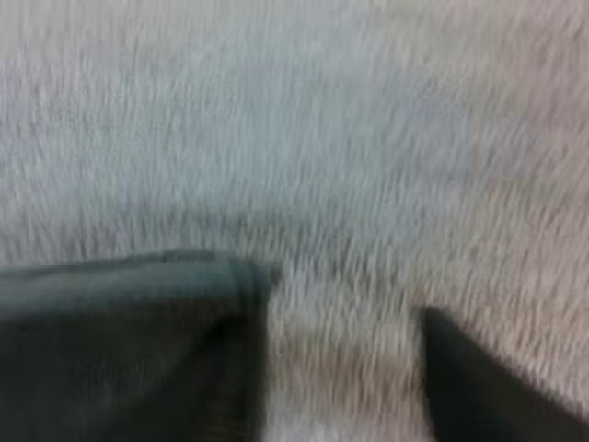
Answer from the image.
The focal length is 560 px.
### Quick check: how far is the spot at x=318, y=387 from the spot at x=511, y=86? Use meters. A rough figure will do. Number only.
0.11

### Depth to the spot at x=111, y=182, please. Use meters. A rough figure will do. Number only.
0.19

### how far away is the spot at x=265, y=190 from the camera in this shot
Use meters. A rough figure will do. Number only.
0.19

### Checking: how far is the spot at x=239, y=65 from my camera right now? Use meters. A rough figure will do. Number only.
0.19

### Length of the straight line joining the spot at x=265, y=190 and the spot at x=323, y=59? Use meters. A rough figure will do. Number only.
0.05

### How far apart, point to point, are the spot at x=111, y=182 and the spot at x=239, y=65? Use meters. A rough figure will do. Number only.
0.06

